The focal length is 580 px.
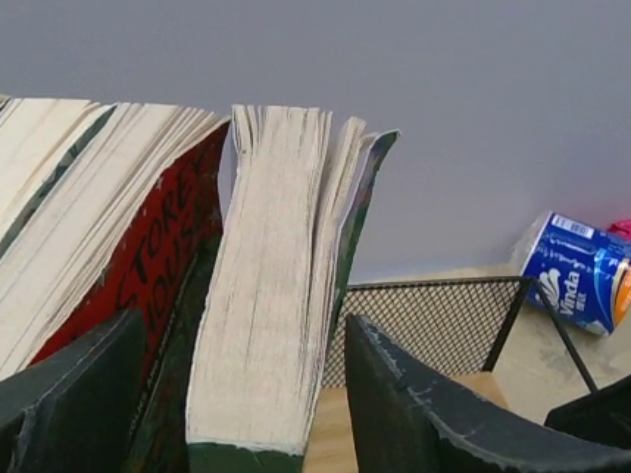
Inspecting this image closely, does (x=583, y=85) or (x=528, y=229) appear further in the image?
(x=528, y=229)

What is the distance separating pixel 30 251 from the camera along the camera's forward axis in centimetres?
13.0

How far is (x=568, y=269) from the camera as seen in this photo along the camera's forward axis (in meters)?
0.583

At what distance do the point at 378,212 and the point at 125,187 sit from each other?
18.50 inches

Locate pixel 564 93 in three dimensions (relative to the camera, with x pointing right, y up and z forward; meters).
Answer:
(0.242, 0.140, 0.574)

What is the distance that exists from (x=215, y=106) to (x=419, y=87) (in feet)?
0.608

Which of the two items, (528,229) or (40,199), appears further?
(528,229)

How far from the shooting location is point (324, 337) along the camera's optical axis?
0.398ft

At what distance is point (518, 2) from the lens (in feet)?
1.630

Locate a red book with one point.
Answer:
[147,262]

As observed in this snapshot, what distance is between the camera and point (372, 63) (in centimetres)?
49.6

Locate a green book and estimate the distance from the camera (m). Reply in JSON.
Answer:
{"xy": [265, 288], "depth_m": 0.128}

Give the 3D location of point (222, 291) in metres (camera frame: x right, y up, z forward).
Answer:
(-0.021, -0.012, 0.126)

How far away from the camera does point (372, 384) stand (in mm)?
114

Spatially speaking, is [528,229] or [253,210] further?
[528,229]

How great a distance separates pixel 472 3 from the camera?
486 mm

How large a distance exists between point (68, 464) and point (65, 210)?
2.84 inches

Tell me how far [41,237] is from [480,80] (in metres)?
0.479

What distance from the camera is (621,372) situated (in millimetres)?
598
